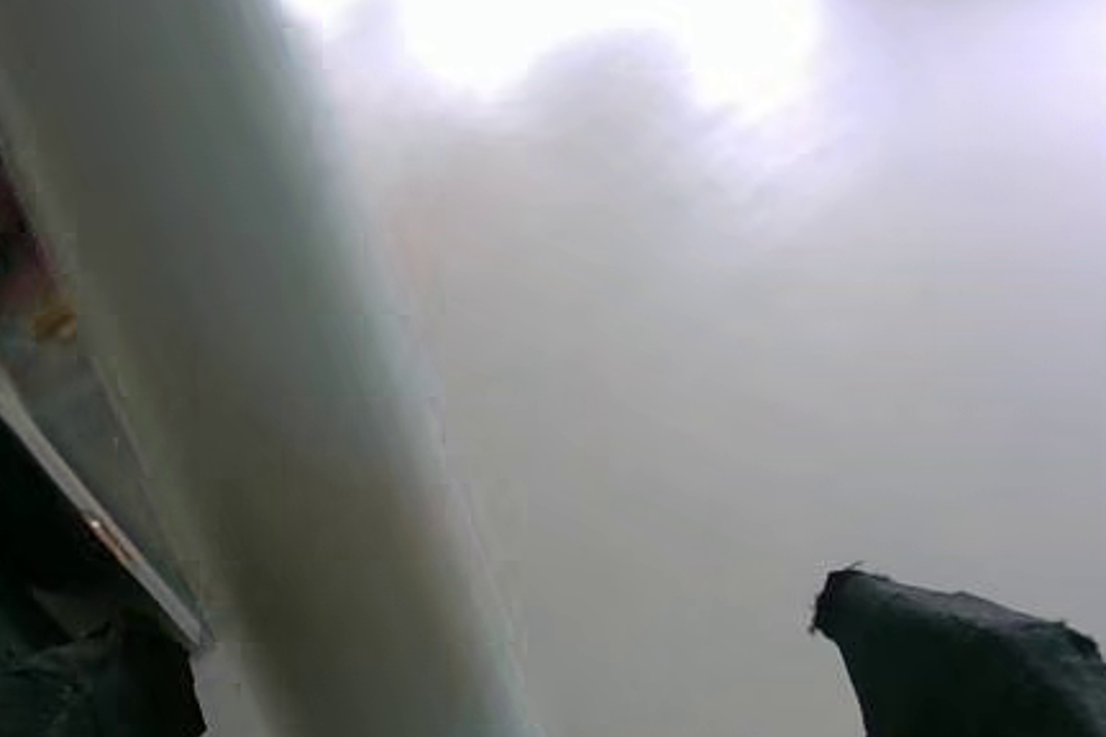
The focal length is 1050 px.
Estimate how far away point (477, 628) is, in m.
0.104
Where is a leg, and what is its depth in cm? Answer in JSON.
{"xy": [267, 492], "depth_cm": 9.1}
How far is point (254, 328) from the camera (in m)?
0.086
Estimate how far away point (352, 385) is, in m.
0.090
